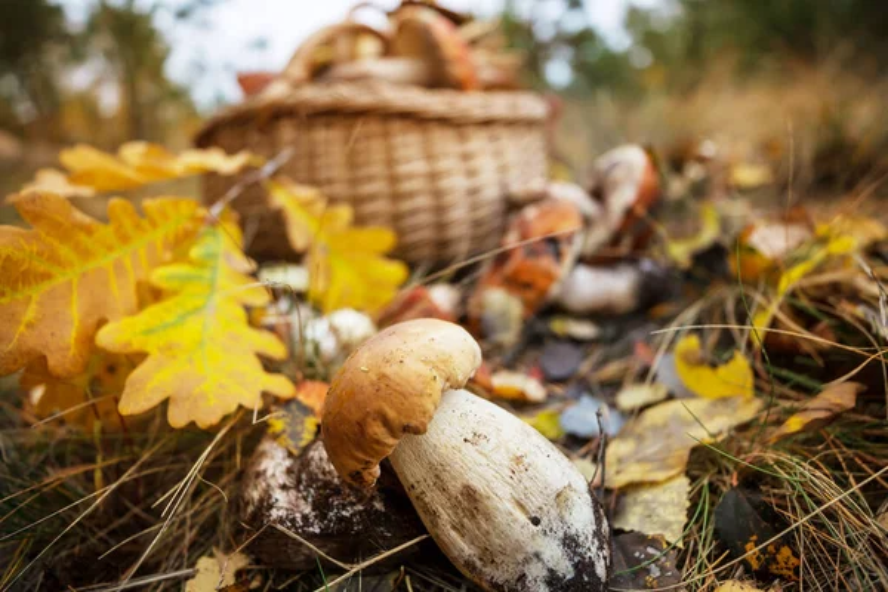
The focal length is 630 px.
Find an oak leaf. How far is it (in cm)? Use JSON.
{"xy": [200, 338], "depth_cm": 31.0}
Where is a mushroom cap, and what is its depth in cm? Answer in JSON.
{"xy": [392, 392], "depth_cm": 23.8}
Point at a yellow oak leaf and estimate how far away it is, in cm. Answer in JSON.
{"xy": [135, 166], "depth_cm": 36.8}
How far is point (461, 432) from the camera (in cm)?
26.0
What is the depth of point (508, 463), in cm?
25.8
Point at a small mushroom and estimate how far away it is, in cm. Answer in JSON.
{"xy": [533, 255], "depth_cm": 44.2}
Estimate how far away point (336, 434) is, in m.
0.243
